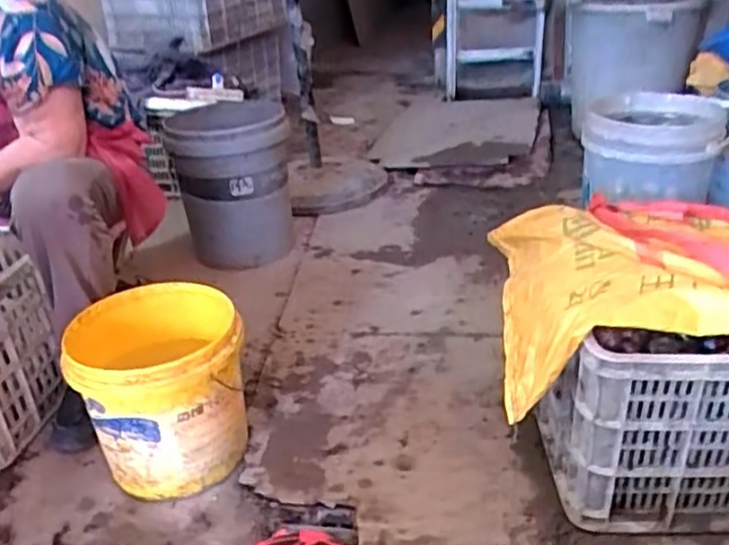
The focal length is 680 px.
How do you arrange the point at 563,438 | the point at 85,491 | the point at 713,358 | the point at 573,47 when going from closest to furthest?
the point at 713,358 < the point at 563,438 < the point at 85,491 < the point at 573,47

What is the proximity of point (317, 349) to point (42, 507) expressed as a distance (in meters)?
0.599

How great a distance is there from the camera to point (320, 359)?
143.5 cm

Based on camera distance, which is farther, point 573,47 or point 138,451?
point 573,47

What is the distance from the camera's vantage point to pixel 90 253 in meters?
1.200

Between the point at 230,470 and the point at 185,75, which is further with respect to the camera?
the point at 185,75

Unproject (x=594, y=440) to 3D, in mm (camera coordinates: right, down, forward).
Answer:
(308, 225, 915)

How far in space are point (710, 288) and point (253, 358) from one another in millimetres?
934

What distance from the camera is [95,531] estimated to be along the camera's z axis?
1063 millimetres

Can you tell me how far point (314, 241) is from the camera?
6.737ft

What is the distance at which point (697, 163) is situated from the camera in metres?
1.399

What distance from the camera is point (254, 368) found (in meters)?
1.433

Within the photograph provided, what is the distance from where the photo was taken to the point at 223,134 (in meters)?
1.667

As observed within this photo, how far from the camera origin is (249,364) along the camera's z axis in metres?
1.449

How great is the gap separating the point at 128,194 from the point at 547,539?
1.028m

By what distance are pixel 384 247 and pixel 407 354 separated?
530 millimetres

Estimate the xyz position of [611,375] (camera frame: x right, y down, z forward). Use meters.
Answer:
(0.305, 0.127, 0.843)

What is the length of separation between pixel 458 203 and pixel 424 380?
0.950m

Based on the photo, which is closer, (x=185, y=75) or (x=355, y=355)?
(x=355, y=355)

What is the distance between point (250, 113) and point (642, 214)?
963 mm

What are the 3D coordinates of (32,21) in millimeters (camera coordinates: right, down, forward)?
(-594, -450, 1224)

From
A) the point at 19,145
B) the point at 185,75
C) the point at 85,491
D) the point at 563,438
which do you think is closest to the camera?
the point at 563,438

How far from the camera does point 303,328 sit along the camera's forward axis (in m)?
1.565
